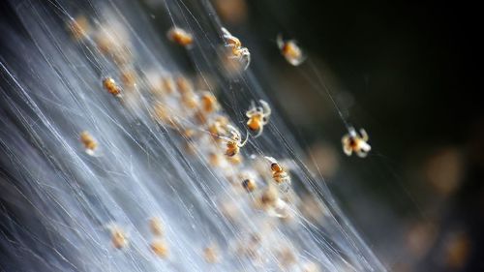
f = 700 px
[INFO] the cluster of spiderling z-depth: 0.042 m
